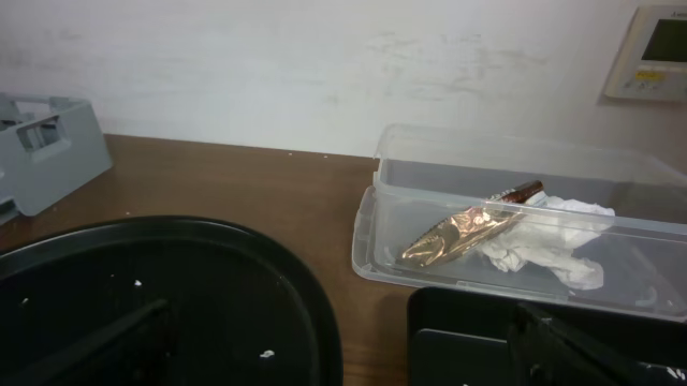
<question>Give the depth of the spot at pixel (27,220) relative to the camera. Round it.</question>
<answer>Close to 41cm.</answer>
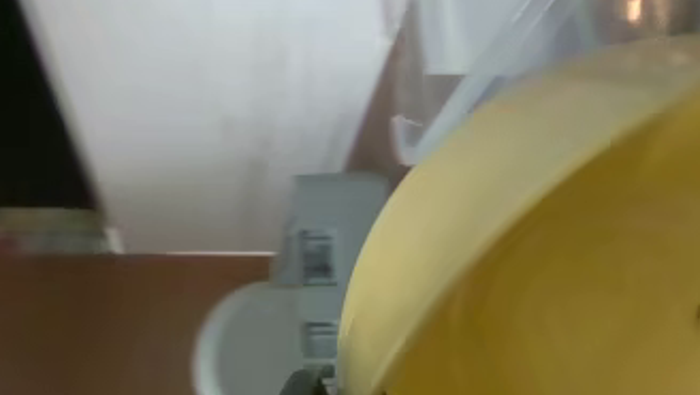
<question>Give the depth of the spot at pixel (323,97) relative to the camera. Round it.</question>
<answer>Close to 83cm.</answer>
